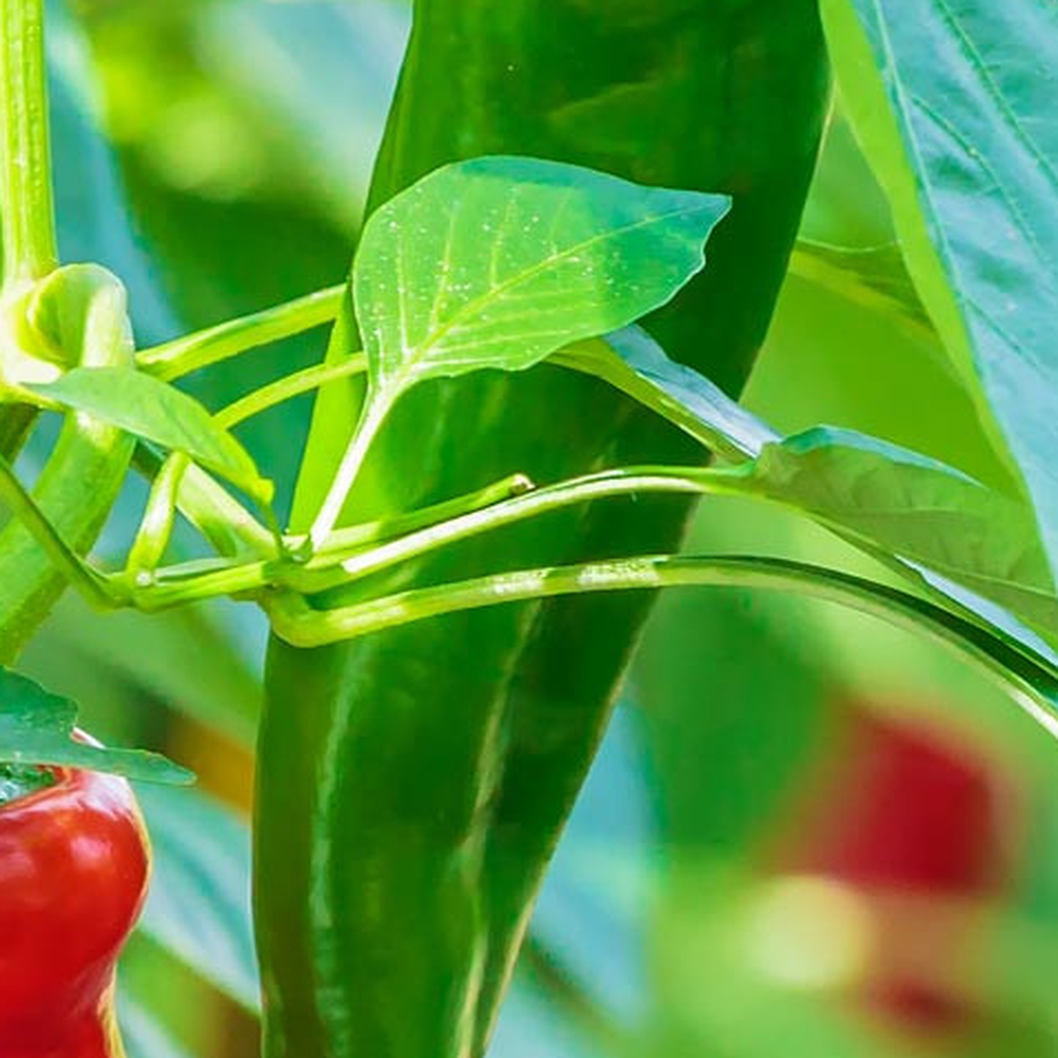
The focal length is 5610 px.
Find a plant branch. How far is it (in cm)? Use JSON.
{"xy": [245, 331], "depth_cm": 48.9}
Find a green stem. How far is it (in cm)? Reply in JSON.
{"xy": [648, 580], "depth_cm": 49.2}
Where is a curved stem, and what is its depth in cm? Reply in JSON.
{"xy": [531, 511], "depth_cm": 47.9}
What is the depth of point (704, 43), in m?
0.518
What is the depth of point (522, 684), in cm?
54.2
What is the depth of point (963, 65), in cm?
45.7
